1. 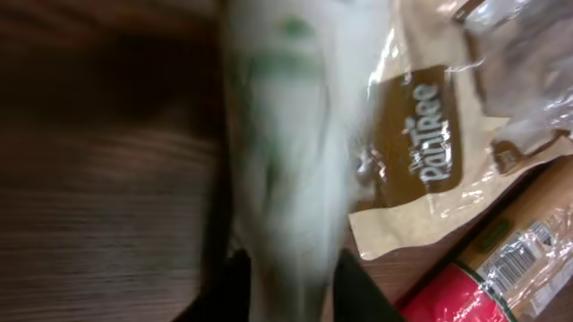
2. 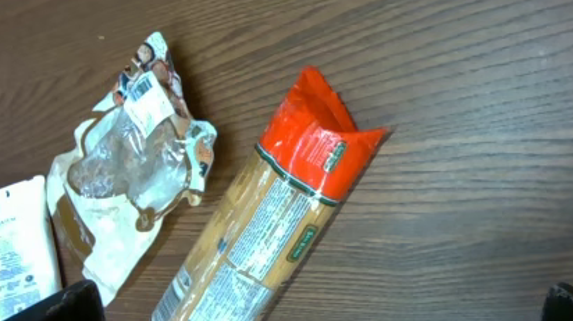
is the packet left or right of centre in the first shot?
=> right
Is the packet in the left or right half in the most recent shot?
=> left
